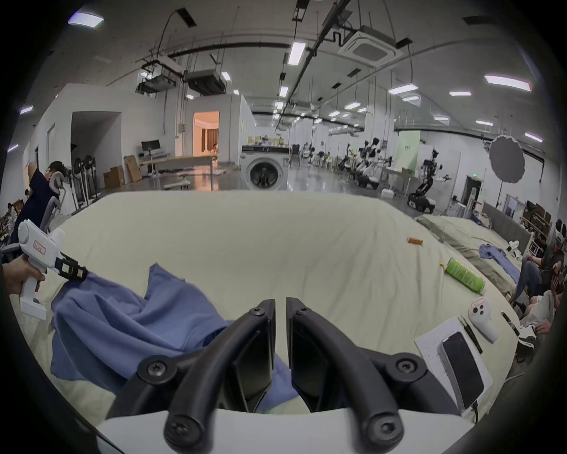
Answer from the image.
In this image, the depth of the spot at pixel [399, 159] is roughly 4.26 m.
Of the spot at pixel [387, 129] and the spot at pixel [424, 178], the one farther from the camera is the spot at pixel [387, 129].
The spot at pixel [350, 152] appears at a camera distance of 7.05 m.
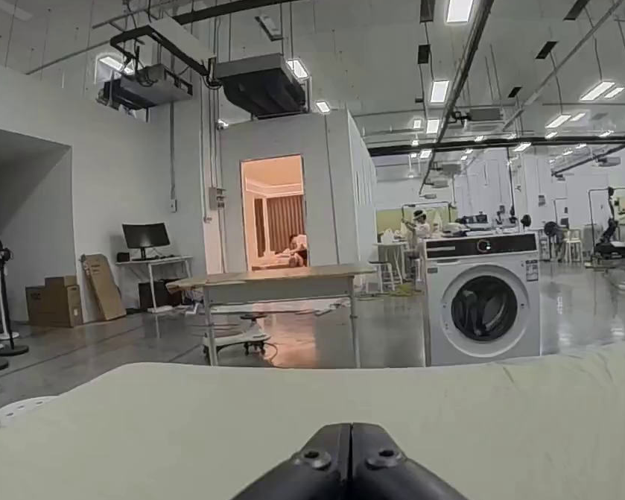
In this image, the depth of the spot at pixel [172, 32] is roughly 4.28 m.
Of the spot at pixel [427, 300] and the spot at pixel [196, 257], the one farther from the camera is the spot at pixel [196, 257].
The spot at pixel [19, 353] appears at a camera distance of 3.39 m.
